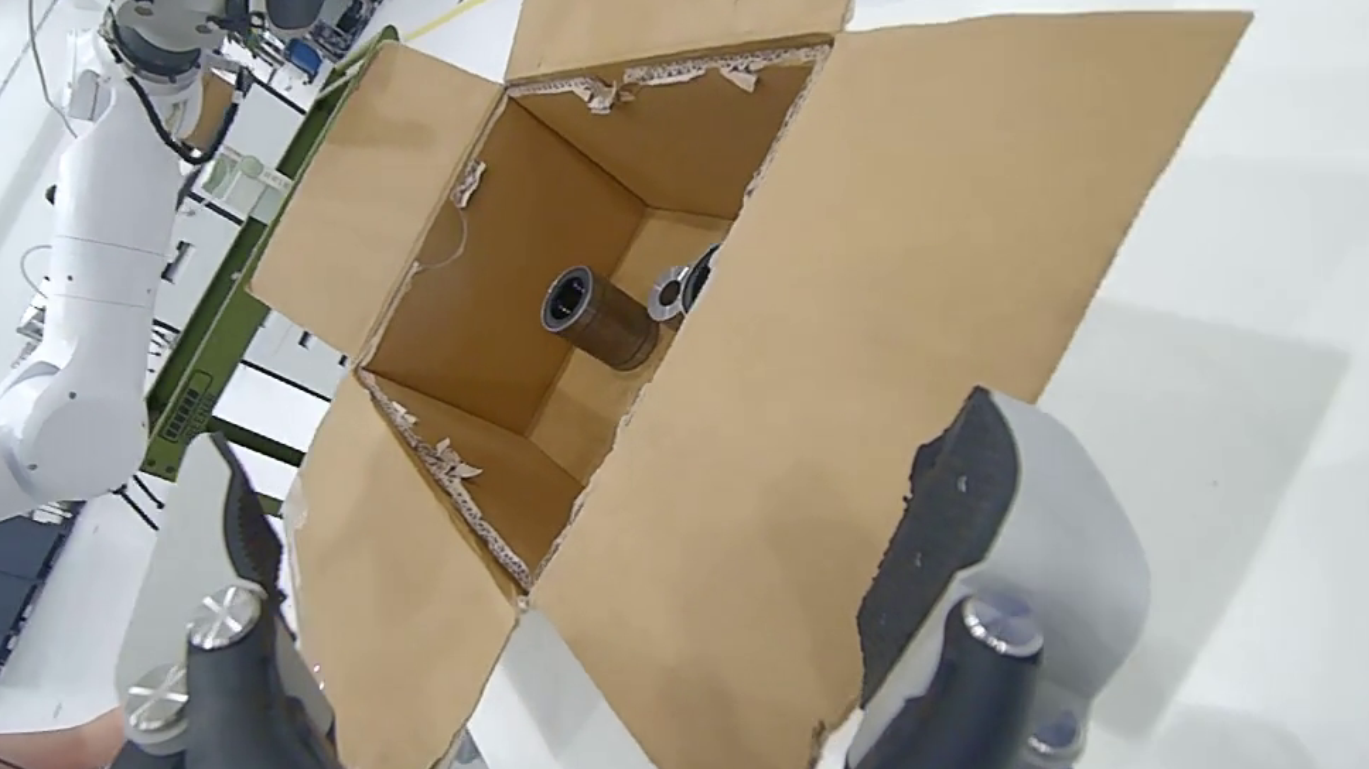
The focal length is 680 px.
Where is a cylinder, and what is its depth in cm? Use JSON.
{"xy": [590, 313], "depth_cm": 44.8}
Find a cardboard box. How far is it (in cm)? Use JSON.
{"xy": [922, 204], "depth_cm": 17.5}
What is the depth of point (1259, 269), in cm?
24.4
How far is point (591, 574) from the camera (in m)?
0.22
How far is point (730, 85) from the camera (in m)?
0.29
